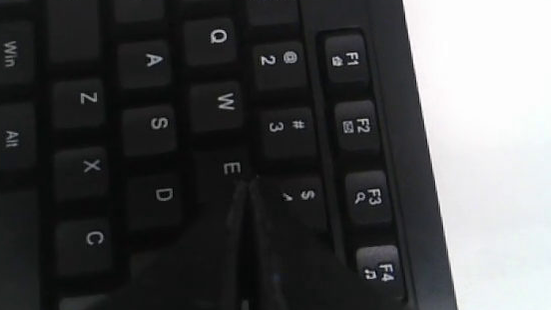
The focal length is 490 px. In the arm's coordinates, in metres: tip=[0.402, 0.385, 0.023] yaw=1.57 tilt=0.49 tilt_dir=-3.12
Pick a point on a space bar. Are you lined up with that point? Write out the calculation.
Space bar: pixel (11, 291)
Spot straight below the gripper: (244, 233)
Gap right in the image ≈ -0.060 m
Gap up in the image ≈ -0.016 m
Image right, in the arm's axes = (cos(yaw), sin(yaw)) = (cos(1.57), sin(1.57)) = (0.001, 1.000)
Image up, in the arm's axes = (-sin(yaw), cos(yaw)) = (-1.000, 0.001)
Move = gap right · image right + gap up · image up = -0.060 · (0.001, 1.000) + (-0.016) · (-1.000, 0.001) = (0.016, -0.060) m
Goal = tip + move = (0.402, 0.385) + (0.016, -0.060) = (0.418, 0.325) m
Distance to move = √(0.016² + (-0.060)²) = 0.062 m
Lined up (within 0.02 m)? 0.062 ≥ 0.02, so no
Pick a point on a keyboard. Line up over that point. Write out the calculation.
Keyboard: pixel (126, 66)
Spot straight below the gripper: (244, 233)
Gap right in the image ≈ -0.034 m
Gap up in the image ≈ 0.044 m
Image right, in the arm's axes = (cos(yaw), sin(yaw)) = (cos(1.57), sin(1.57)) = (0.001, 1.000)
Image up, in the arm's axes = (-sin(yaw), cos(yaw)) = (-1.000, 0.001)
Move = gap right · image right + gap up · image up = -0.034 · (0.001, 1.000) + 0.044 · (-1.000, 0.001) = (-0.044, -0.034) m
Goal = tip + move = (0.402, 0.385) + (-0.044, -0.034) = (0.358, 0.351) m
Distance to move = √((-0.044)² + (-0.034)²) = 0.056 m
Lined up already (within 0.02 m)? 0.056 ≥ 0.02, so no
